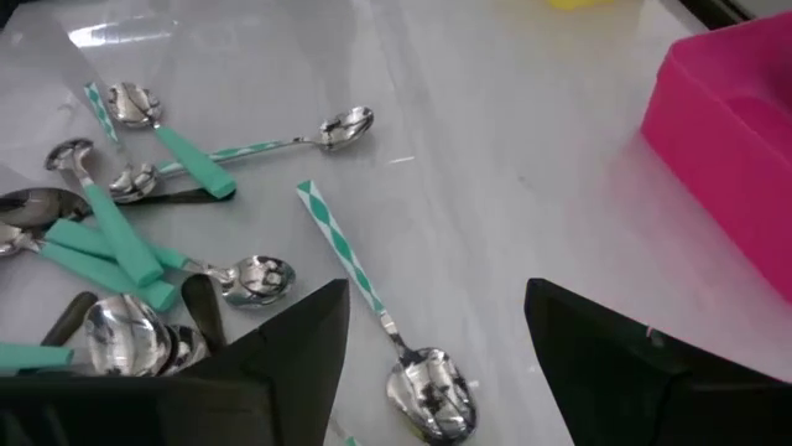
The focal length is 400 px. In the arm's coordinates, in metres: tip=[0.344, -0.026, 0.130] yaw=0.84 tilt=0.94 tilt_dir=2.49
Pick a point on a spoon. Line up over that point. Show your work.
Spoon: pixel (430, 397)
Where the gripper would land: (440, 385)
Offset right in the picture ≈ -0.006 m
Offset up in the picture ≈ -0.005 m
Picture right, in the arm's axes = (cos(yaw), sin(yaw)) = (cos(0.84), sin(0.84)) = (0.667, 0.745)
Picture up, in the arm's axes = (-sin(yaw), cos(yaw)) = (-0.745, 0.667)
Move = offset right × picture right + offset up × picture up = -0.006 × (0.667, 0.745) + (-0.005) × (-0.745, 0.667) = (0.000, -0.008) m
New position = tip + move = (0.344, -0.026) + (0.000, -0.008) = (0.344, -0.034) m
Distance to move = √(0.000² + (-0.008)²) = 0.008 m
Lined up already (within 0.02 m)? 0.008 < 0.02, so yes
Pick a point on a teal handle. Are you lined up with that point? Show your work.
Teal handle: pixel (136, 259)
Where the gripper would land: (440, 385)
Offset right in the picture ≈ -0.193 m
Offset up in the picture ≈ 0.076 m
Picture right, in the arm's axes = (cos(yaw), sin(yaw)) = (cos(0.84), sin(0.84)) = (0.667, 0.745)
Picture up, in the arm's axes = (-sin(yaw), cos(yaw)) = (-0.745, 0.667)
Move = offset right × picture right + offset up × picture up = -0.193 × (0.667, 0.745) + 0.076 × (-0.745, 0.667) = (-0.185, -0.093) m
New position = tip + move = (0.344, -0.026) + (-0.185, -0.093) = (0.159, -0.119) m
Distance to move = √((-0.185)² + (-0.093)²) = 0.207 m
Lined up (within 0.02 m)? 0.207 ≥ 0.02, so no
